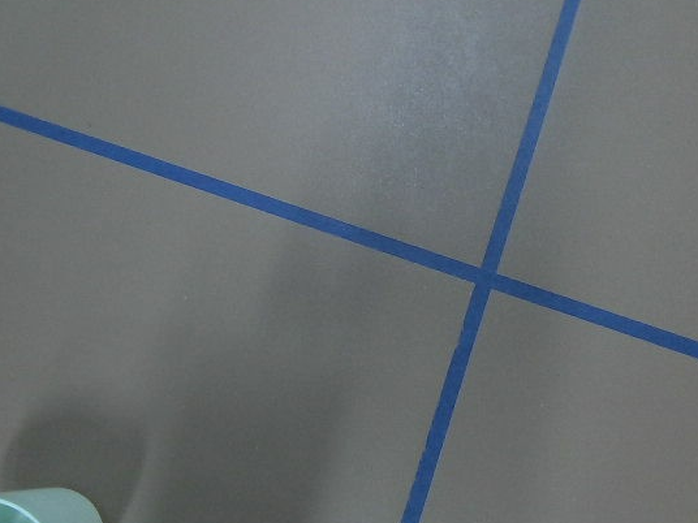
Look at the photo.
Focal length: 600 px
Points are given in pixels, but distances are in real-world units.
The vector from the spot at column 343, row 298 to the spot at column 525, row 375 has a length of 4.7 inches.
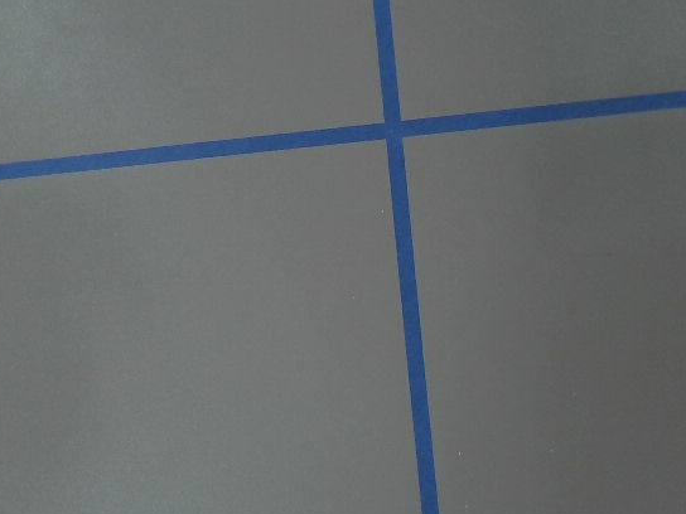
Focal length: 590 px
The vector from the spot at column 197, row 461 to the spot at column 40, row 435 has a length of 4.0 inches.
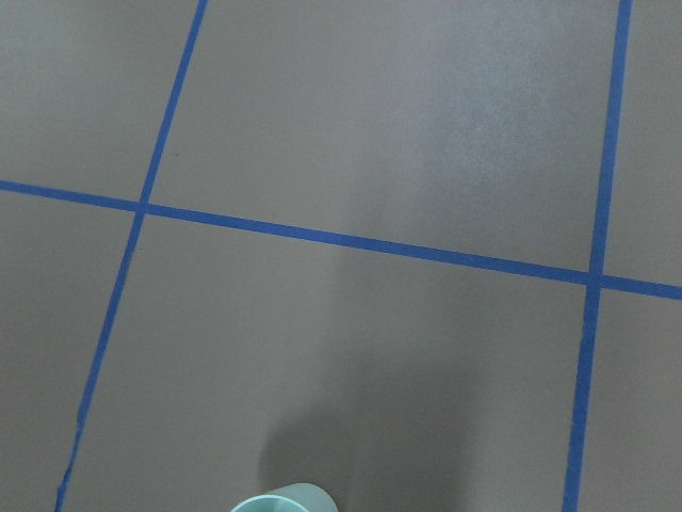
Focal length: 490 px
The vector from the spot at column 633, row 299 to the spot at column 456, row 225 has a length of 5.7 inches.
